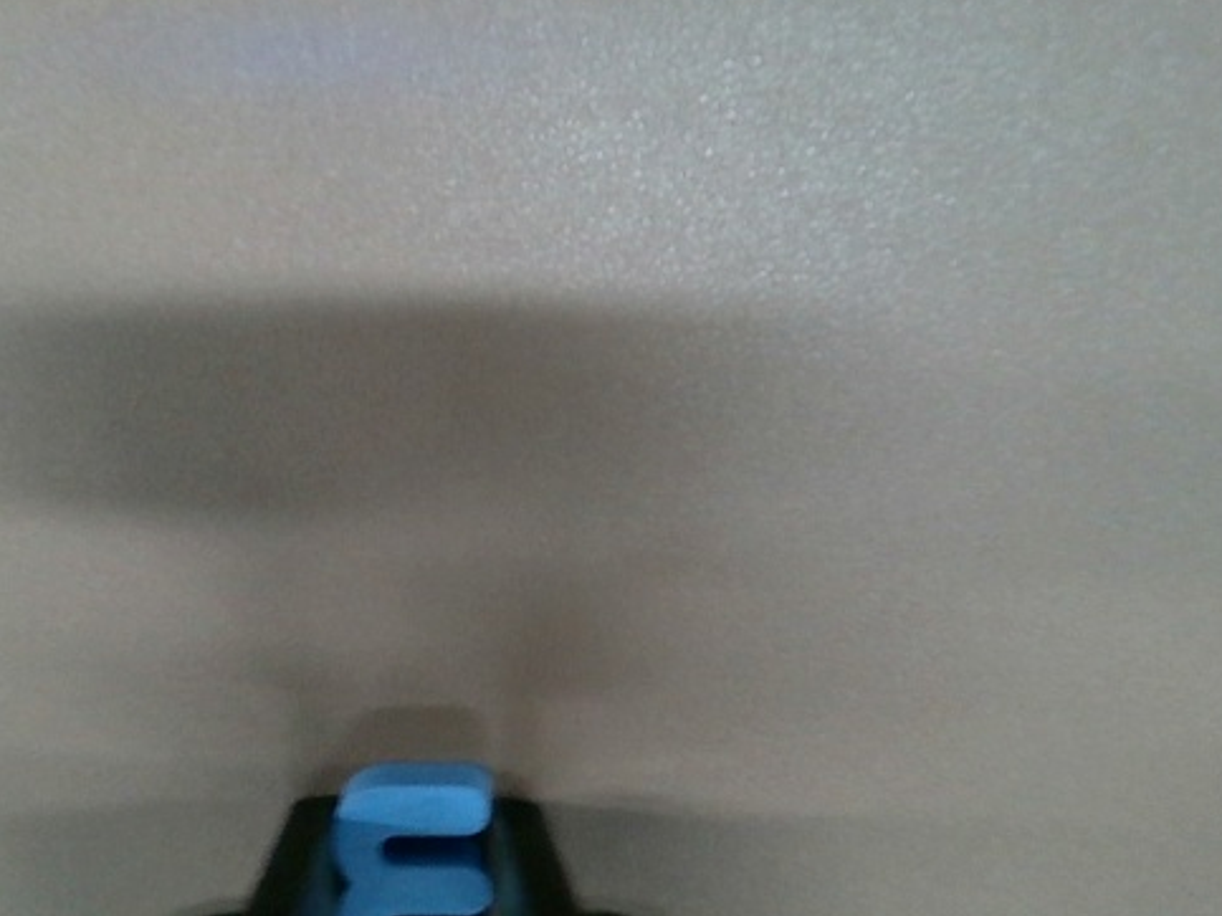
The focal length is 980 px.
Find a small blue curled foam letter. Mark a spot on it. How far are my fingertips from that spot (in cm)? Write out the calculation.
Where the fingertips would meet: pixel (421, 851), depth ≈ 16.4 cm
Small blue curled foam letter: pixel (411, 818), depth ≈ 14.0 cm
Ahead = object depth - fingertip depth = 14.0 - 16.4 = -2.4 cm
Right of the fingertips ≈ 0.0 cm
Down from the fingertips ≈ -1.4 cm
Straight-line distance = sqrt(ahead^2 + right^2 + down^2) = sqrt((-2.4)^2 + 0.0^2 + (-1.4)^2) = 2.8 cm
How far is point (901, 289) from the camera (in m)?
0.131
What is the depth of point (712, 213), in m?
0.130
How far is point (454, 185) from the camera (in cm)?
13.0
